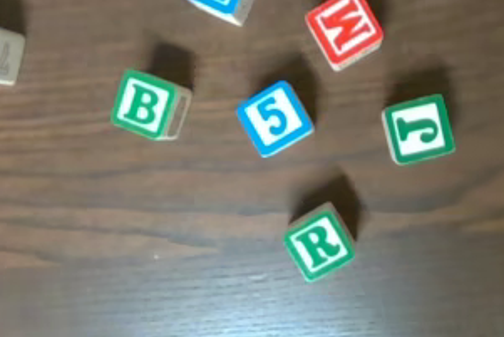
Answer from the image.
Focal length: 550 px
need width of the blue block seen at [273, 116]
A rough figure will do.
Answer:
3 centimeters
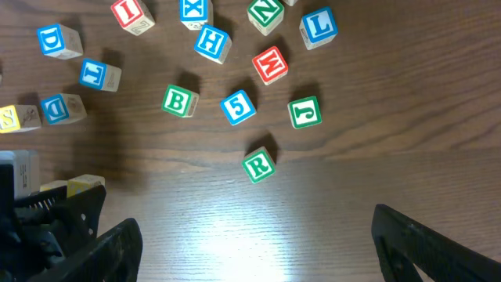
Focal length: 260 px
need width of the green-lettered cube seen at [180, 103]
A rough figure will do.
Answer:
4 centimeters
